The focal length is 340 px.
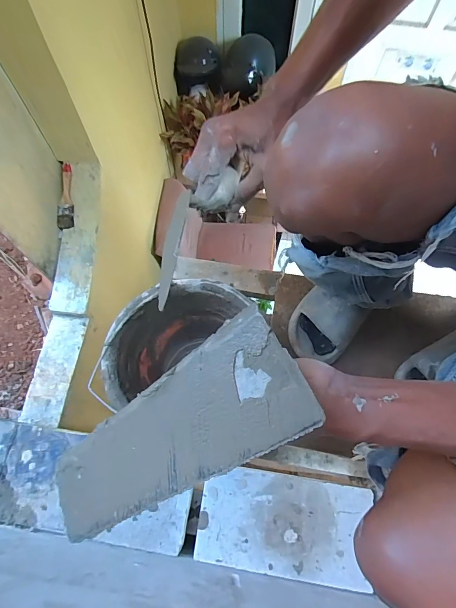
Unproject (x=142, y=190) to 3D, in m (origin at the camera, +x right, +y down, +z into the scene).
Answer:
(-0.446, -0.589, 1.756)

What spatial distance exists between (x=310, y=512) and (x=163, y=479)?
61.4 centimetres

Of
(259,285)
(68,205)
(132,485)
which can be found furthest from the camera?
(68,205)

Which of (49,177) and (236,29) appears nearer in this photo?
(49,177)

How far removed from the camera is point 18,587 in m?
0.512

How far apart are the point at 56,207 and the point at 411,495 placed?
1.126 m

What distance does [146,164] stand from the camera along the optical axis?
166.7 centimetres

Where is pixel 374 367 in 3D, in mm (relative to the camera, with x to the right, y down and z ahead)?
(282, 122, 651)

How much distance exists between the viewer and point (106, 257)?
1.798 meters

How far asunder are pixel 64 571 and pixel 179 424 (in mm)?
507

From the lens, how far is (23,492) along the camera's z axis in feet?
2.632

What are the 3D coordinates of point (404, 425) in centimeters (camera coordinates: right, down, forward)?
(14.5, 10.0, 27.7)

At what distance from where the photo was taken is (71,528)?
1.179ft

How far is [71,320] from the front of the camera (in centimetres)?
108.9

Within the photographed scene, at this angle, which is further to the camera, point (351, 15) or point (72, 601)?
point (72, 601)

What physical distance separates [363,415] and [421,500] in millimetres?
151

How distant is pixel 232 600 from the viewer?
590 mm

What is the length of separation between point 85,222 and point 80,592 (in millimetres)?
931

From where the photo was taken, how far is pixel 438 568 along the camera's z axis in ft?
1.022

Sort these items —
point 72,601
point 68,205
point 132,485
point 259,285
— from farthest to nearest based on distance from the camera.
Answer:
point 68,205
point 259,285
point 72,601
point 132,485

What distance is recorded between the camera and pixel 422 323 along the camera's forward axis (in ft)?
2.184

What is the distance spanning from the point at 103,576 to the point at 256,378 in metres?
0.571

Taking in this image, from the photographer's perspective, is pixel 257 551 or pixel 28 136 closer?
pixel 257 551
